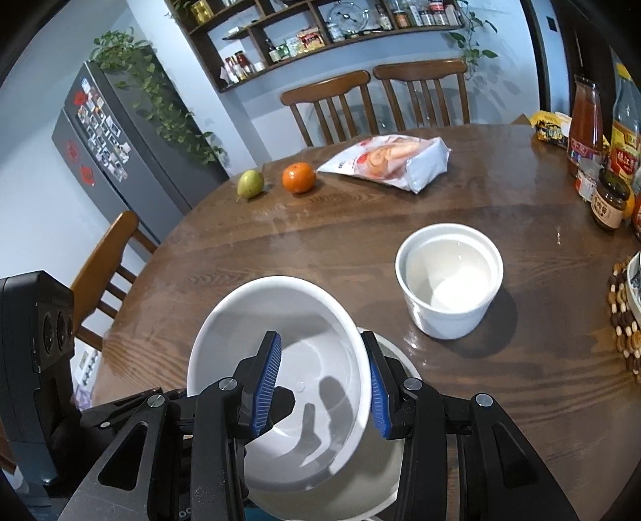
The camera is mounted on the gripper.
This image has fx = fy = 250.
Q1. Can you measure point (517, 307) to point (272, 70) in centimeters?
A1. approx. 145.6 centimetres

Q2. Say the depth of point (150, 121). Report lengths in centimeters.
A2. approx. 88.1 centimetres

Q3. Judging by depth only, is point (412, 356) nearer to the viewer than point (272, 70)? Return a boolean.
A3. true

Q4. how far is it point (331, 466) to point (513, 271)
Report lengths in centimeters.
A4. approx. 23.9 centimetres

